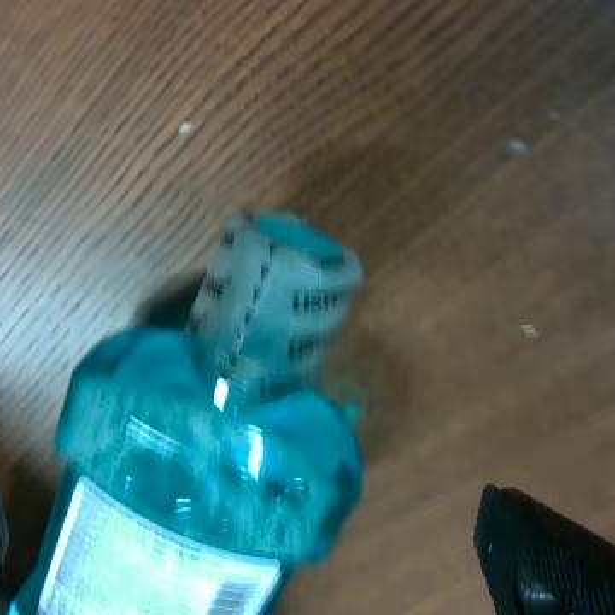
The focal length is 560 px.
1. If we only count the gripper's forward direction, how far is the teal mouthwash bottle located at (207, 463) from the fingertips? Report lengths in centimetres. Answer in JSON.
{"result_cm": 2.8}
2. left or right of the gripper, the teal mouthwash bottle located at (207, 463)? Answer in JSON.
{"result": "left"}
